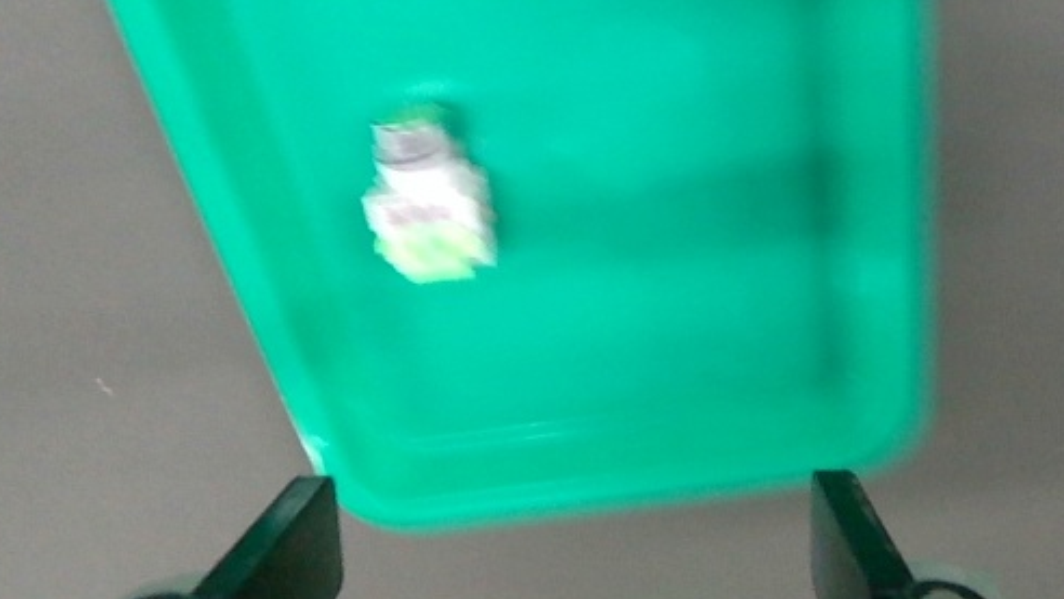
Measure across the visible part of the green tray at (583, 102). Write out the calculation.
Real span ~ 26.9 cm
Opposite edges: (156, 108), (926, 98)
Span in pixels = sqrt((926 - 156)**2 + (108 - 98)**2) = 770 px
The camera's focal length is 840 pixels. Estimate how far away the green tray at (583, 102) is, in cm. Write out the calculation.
Distance = focal length * real span / span in pixels = 840 * 26.9 / 770 = 29.3 cm
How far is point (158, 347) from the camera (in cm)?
37.1
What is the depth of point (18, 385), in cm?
38.0
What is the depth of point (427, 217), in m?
0.312
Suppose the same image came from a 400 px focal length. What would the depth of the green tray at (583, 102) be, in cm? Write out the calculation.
Distance = focal length * real span / span in pixels = 400 * 26.9 / 770 = 14.0 cm
